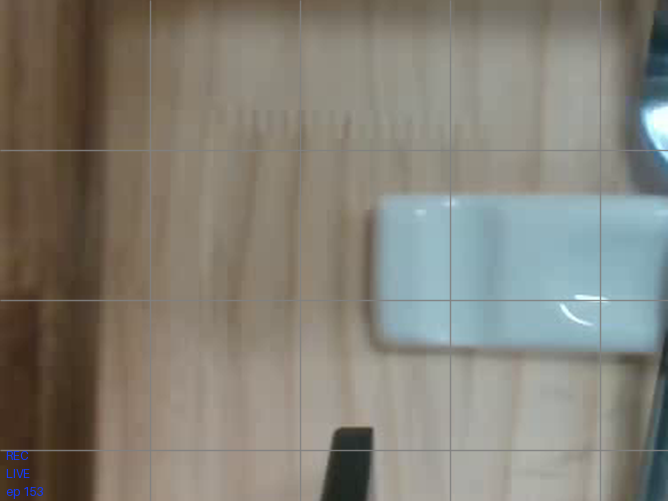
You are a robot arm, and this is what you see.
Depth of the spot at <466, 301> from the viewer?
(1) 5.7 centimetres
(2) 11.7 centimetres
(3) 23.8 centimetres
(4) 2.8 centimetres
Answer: 3
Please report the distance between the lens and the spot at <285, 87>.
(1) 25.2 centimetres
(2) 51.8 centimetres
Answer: 1
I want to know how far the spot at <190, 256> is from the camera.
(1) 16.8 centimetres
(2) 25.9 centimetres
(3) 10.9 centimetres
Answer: 2
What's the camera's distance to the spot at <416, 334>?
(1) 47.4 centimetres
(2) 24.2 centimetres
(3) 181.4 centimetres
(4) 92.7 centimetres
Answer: 2
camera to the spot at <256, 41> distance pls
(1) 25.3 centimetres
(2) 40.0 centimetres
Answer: 1
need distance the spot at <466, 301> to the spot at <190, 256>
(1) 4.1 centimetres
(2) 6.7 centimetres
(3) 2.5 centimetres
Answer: 2
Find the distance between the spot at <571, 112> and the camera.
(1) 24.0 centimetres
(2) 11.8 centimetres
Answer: 1
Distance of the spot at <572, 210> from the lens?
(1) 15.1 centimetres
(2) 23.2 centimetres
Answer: 2
